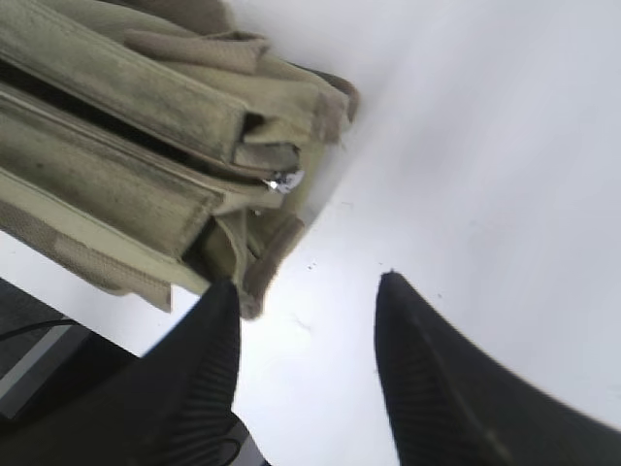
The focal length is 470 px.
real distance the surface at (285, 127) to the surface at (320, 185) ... 0.194 meters
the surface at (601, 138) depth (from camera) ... 0.343 meters
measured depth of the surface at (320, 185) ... 0.372 meters
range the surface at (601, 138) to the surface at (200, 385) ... 0.354 meters
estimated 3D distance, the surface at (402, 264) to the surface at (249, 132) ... 0.221 meters
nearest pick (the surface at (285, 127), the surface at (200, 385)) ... The surface at (200, 385)
